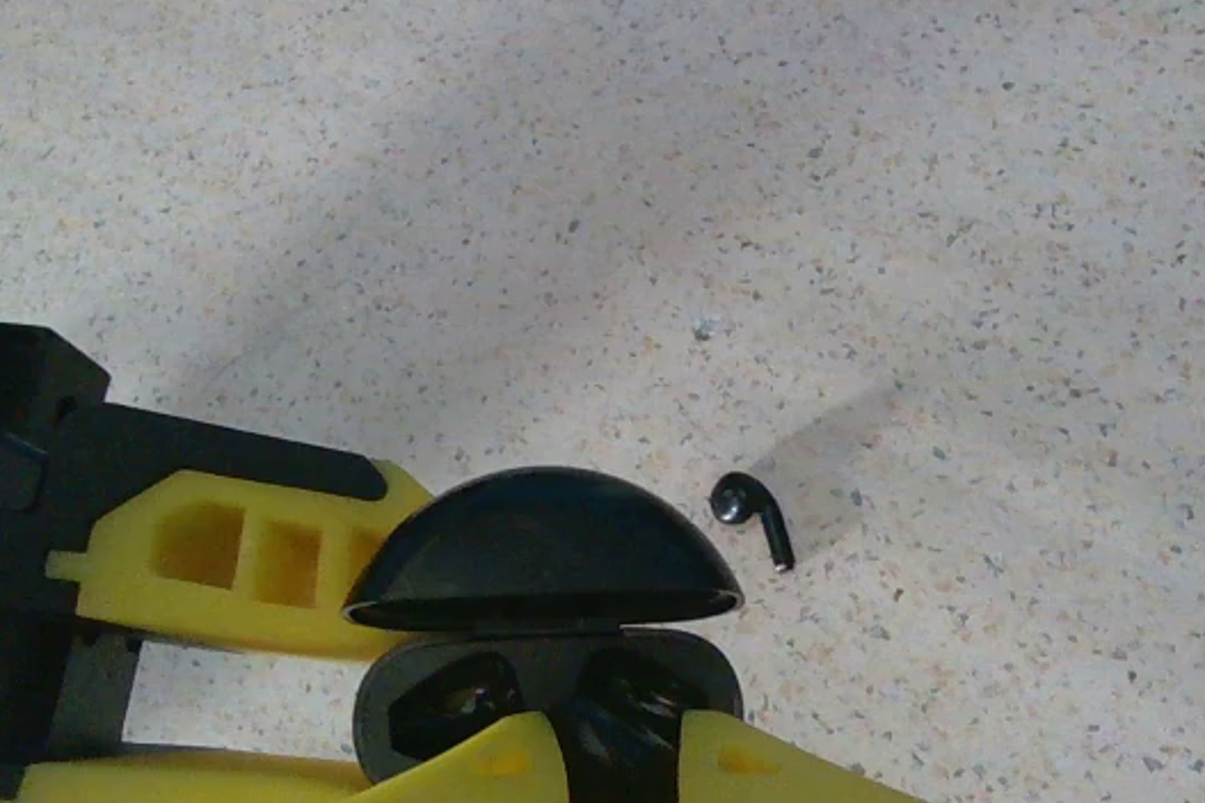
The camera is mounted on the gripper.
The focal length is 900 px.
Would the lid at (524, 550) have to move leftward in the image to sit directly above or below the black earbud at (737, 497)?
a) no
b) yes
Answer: a
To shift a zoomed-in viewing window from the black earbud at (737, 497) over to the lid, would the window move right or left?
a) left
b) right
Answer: a
